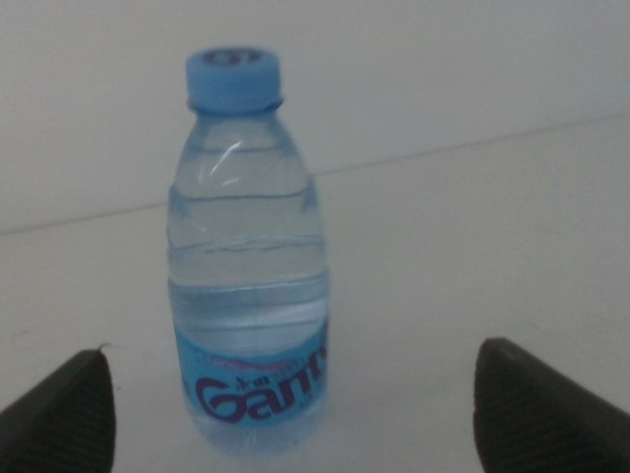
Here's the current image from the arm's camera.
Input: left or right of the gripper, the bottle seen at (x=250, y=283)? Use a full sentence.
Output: To grasp the bottle seen at (x=250, y=283), the jaws have to slide left.
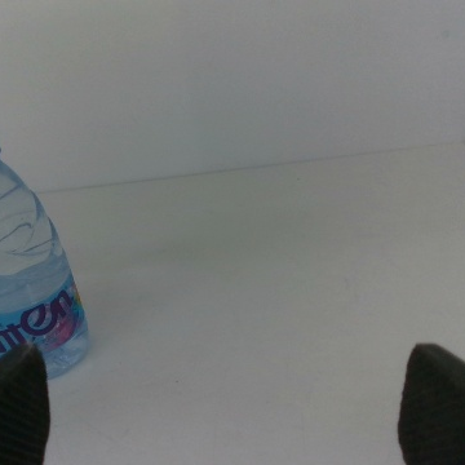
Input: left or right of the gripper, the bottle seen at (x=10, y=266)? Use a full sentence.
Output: To grasp the bottle seen at (x=10, y=266), the jaws have to slide left.
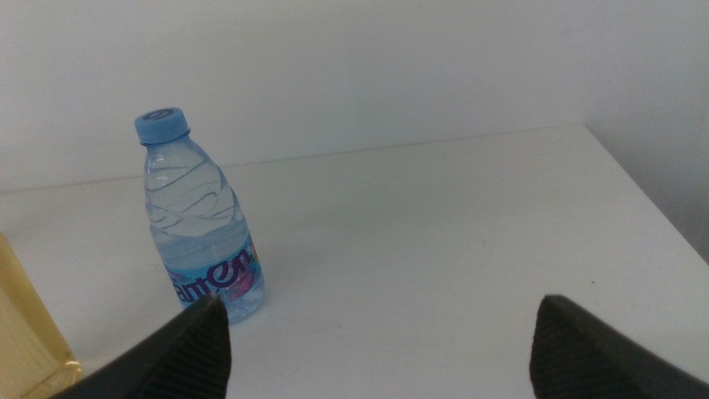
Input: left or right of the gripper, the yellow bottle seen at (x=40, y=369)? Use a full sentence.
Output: To grasp the yellow bottle seen at (x=40, y=369), the jaws have to slide left.
